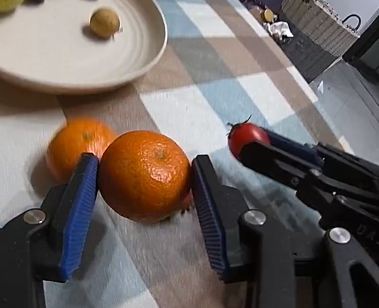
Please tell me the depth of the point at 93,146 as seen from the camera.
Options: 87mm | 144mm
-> 144mm
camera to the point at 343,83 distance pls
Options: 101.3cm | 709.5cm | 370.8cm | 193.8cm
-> 193.8cm
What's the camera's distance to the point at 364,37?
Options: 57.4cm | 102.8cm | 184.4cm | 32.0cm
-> 184.4cm
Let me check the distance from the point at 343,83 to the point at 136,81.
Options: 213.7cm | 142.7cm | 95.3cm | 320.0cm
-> 213.7cm
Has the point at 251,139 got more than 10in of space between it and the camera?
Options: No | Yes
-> No
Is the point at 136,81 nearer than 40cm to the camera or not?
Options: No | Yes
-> Yes
